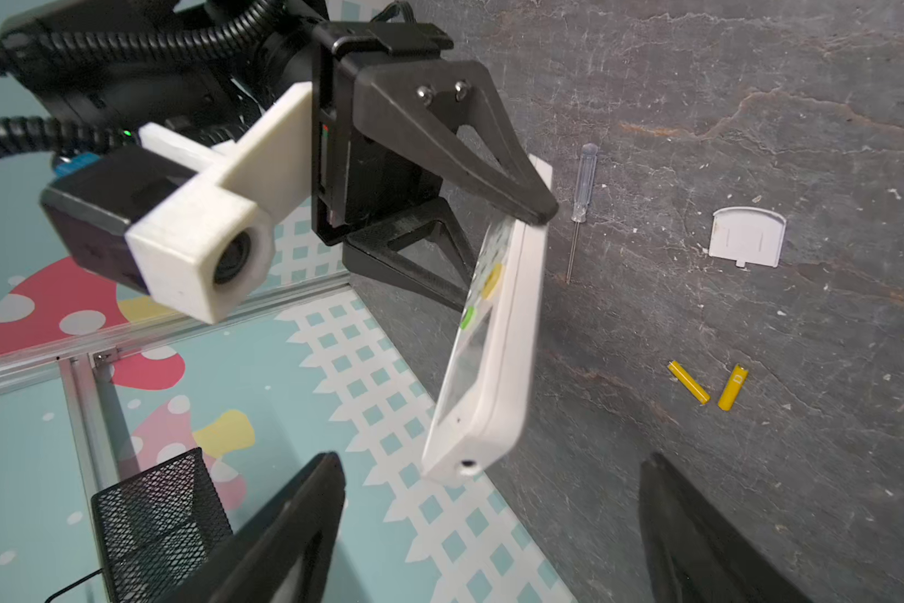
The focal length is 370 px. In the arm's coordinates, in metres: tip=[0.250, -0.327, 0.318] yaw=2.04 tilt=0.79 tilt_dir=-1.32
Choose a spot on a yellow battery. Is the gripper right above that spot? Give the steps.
Yellow battery: pixel (740, 372)
Spot straight below the gripper: (495, 467)
Error right in the image ≈ 0.017 m
Error up in the image ≈ -0.105 m (measured parallel to the ground, though from here the point appears above the landing spot)
Image right, in the arm's axes = (cos(yaw), sin(yaw)) = (cos(2.04), sin(2.04)) = (-0.452, 0.892)
Image up, in the arm's axes = (-sin(yaw), cos(yaw)) = (-0.892, -0.452)
Move = error right × image right + error up × image up = 0.017 × (-0.452, 0.892) + (-0.105) × (-0.892, -0.452) = (0.086, 0.063) m
New position = tip + move = (0.250, -0.327) + (0.086, 0.063) = (0.336, -0.264) m
Length of the move = √(0.086² + 0.063²) = 0.107 m
Lined up (within 0.02 m)? 0.107 ≥ 0.02, so no
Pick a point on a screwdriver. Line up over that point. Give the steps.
Screwdriver: pixel (586, 173)
Spot straight below the gripper: (495, 467)
Error right in the image ≈ -0.145 m (measured parallel to the ground, though from here the point appears right of the landing spot)
Error up in the image ≈ 0.044 m
Image right, in the arm's axes = (cos(yaw), sin(yaw)) = (cos(2.04), sin(2.04)) = (-0.452, 0.892)
Image up, in the arm's axes = (-sin(yaw), cos(yaw)) = (-0.892, -0.452)
Move = error right × image right + error up × image up = -0.145 × (-0.452, 0.892) + 0.044 × (-0.892, -0.452) = (0.026, -0.149) m
New position = tip + move = (0.250, -0.327) + (0.026, -0.149) = (0.276, -0.476) m
Length of the move = √(0.026² + (-0.149)²) = 0.151 m
Lined up before moving (within 0.02 m)? 0.151 ≥ 0.02, so no
